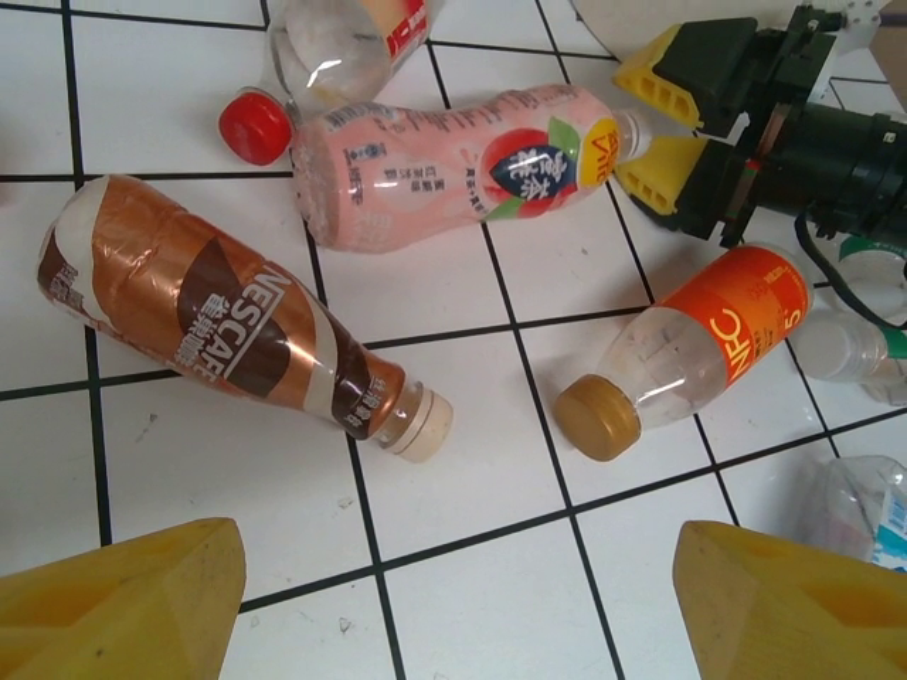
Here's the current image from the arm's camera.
Question: If the orange-labelled bottle at (709, 333) were pulled directly toward the brown bottle at (214, 319), would it move to the right or left in the image?
Answer: Left.

Question: Which way should the camera pan to push the brown bottle at (214, 319) out of the frame as quickly as possible: right or left?
Answer: Right.

Question: If this photo were printed and then turned round through a full circle, which side would the orange-labelled bottle at (709, 333) be on, right or left?
Answer: Right.

